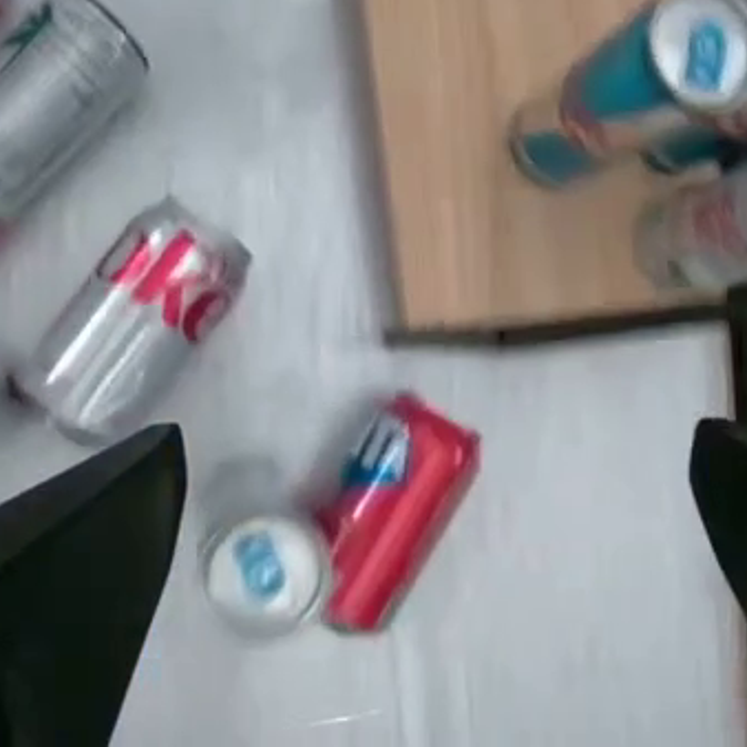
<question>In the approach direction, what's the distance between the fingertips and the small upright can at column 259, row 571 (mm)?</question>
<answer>136 mm</answer>
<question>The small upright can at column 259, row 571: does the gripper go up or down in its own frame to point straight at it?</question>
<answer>Down</answer>
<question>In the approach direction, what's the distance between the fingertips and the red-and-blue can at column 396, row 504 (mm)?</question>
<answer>217 mm</answer>
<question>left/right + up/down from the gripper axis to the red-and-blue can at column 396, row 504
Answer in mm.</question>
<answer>Right by 2 mm, then down by 146 mm</answer>
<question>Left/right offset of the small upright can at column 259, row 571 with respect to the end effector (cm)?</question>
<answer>Left by 5.4 cm</answer>
